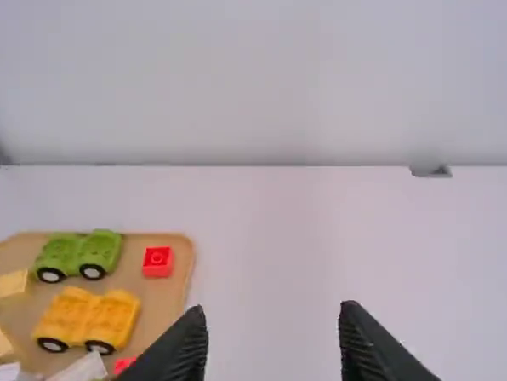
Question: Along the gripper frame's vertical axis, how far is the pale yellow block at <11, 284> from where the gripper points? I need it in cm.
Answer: down: 17.9 cm

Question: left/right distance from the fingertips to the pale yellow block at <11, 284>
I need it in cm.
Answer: left: 29.9 cm

